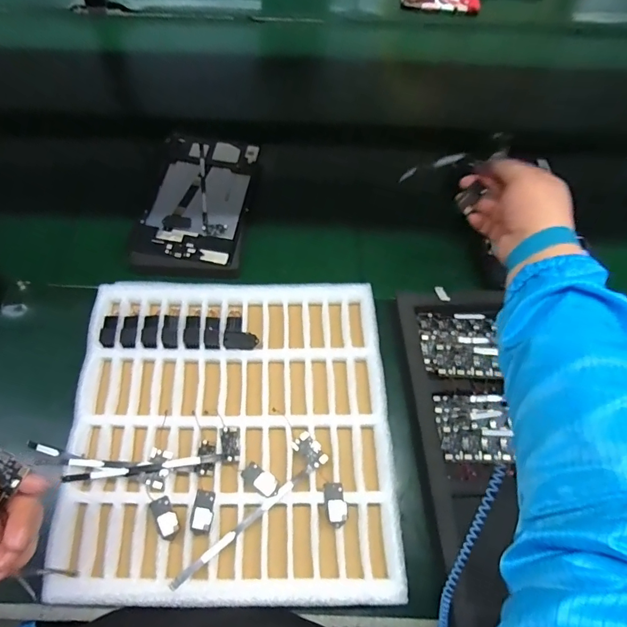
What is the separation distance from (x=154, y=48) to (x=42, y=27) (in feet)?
1.399

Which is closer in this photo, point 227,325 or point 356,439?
point 356,439

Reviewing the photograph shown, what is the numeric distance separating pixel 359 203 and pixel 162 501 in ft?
1.760

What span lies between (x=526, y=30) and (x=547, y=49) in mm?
71

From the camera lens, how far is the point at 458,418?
1.687 feet

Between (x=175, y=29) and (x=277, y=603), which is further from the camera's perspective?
(x=175, y=29)

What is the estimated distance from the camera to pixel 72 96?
2.861 ft

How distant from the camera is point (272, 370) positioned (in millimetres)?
504

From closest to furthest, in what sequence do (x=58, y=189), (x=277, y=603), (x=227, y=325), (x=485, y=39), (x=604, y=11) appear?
(x=277, y=603), (x=227, y=325), (x=58, y=189), (x=485, y=39), (x=604, y=11)

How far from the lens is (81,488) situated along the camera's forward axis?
410 mm

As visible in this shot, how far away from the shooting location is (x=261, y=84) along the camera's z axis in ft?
3.678

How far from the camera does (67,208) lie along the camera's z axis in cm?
93.0

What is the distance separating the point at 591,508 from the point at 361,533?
0.671ft

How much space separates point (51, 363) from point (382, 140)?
0.760m

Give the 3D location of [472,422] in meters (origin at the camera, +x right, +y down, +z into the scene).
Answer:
(0.187, 0.131, 0.514)

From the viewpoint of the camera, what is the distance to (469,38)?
1101 millimetres

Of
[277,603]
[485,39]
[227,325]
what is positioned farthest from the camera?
[485,39]

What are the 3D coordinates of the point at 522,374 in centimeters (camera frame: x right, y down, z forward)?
(17.5, 5.4, 37.1)

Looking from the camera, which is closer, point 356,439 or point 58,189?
point 356,439

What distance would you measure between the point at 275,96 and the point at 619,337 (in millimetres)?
1058

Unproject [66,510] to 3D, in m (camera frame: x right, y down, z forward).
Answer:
(-0.249, 0.198, 0.394)

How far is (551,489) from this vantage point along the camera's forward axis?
0.316m

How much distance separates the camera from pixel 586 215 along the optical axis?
0.976m
